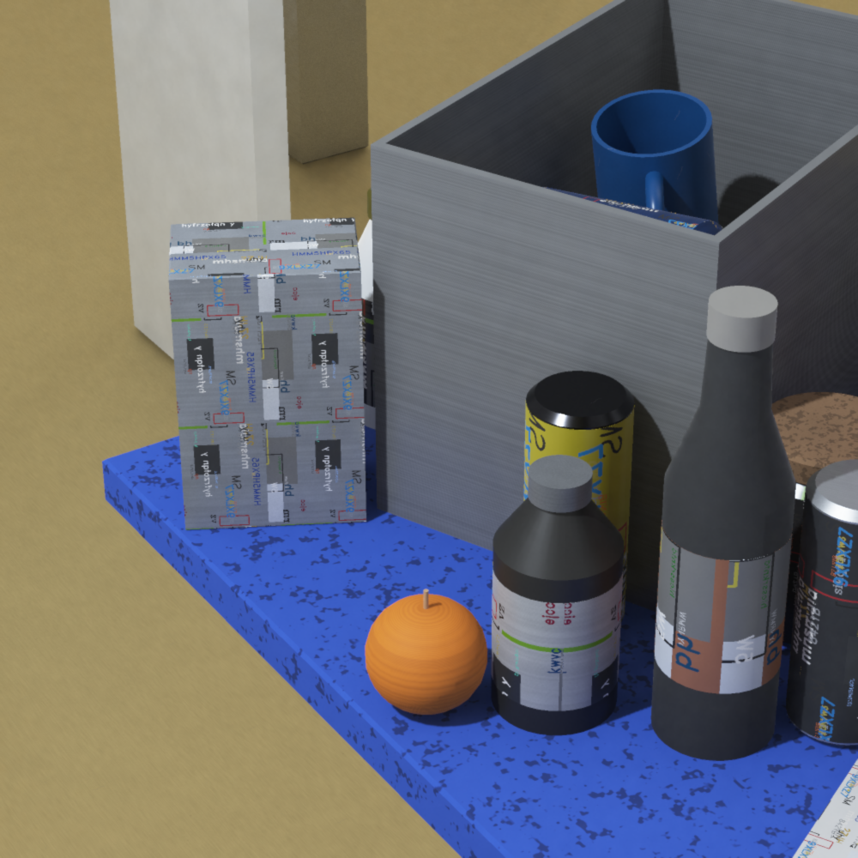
Estimate how far from the lens the mug seen at (655, 133) is. Give it in meters. Just the number.
1.38
Please tell me the depth of the box seen at (268, 371) as seen from the camera. Give it in meters. Just the number.
1.26
Can you tell if the spot at (381, 262) is more than 0.8 m away from the camera?
Yes
Of the spot at (479, 543) and the spot at (599, 607), which is a longer way from the camera?
spot at (479, 543)
Tell me: the spot at (549, 2) or the spot at (510, 556), which is nearer the camera?
spot at (510, 556)
Estimate how far from the lens the bottle seen at (725, 546) is. Give it in meters. Just the number.
1.07
